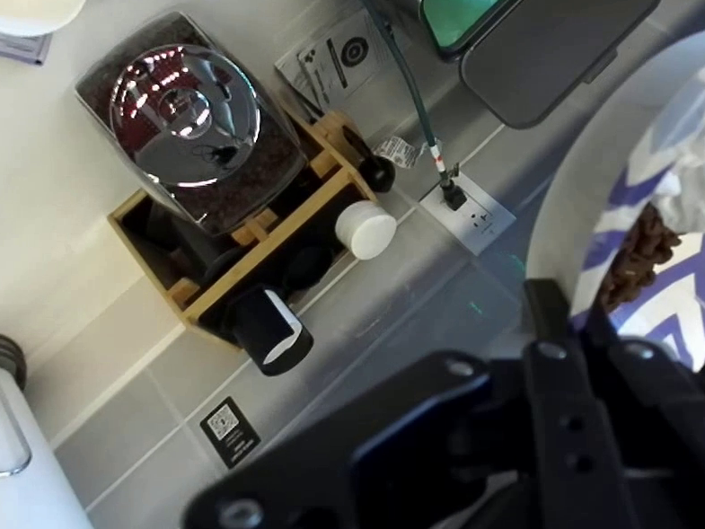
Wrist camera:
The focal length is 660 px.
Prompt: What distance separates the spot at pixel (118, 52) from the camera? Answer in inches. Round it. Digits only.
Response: 26

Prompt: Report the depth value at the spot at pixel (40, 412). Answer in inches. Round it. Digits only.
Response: 37

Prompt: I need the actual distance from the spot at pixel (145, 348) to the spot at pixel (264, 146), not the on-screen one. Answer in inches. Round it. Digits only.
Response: 15

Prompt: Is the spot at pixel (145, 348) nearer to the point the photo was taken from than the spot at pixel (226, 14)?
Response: no

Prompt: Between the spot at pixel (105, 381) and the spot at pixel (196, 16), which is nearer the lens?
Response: spot at pixel (196, 16)

